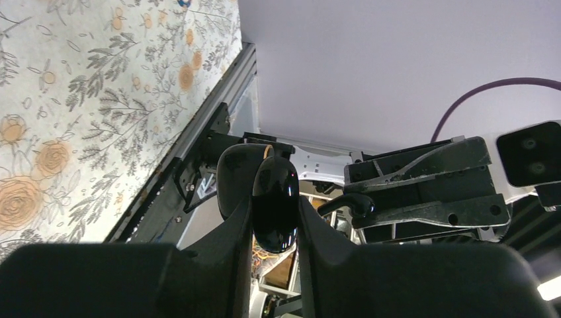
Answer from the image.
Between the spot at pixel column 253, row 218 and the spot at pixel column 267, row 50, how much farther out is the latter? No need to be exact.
0.56 meters
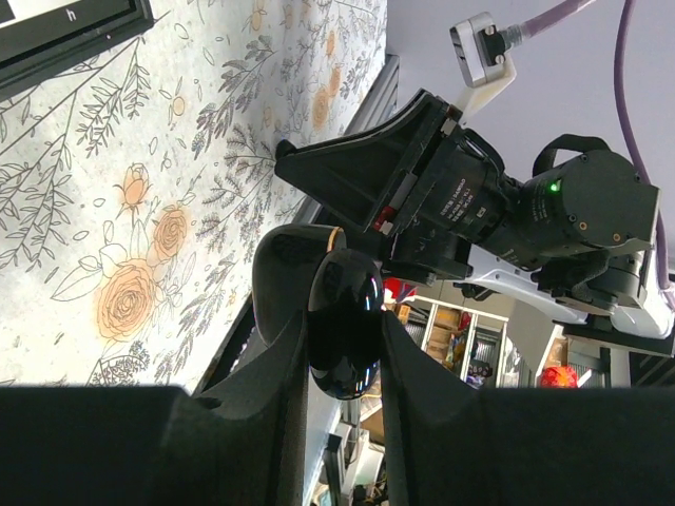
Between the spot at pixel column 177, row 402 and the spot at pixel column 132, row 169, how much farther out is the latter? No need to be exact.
0.17 meters
